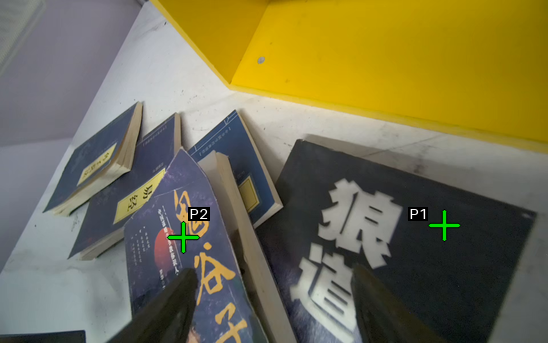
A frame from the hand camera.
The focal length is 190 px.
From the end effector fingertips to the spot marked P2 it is 101 mm.
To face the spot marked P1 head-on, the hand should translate 101 mm to the right and 9 mm up.
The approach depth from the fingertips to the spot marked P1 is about 21 mm.
